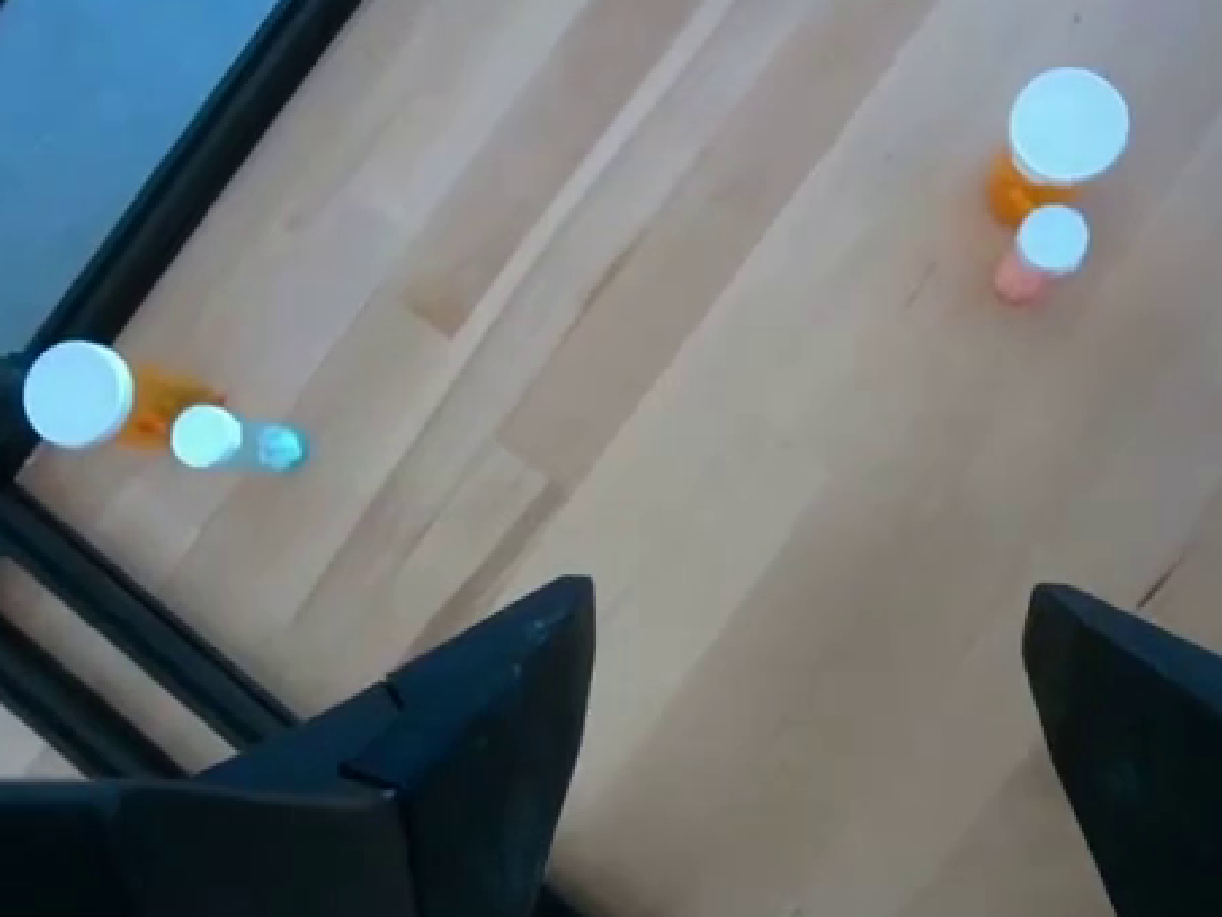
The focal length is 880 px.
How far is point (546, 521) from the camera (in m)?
0.416
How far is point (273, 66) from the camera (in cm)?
43.6
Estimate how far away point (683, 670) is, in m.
0.403
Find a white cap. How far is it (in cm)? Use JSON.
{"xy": [82, 373], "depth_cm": 37.5}
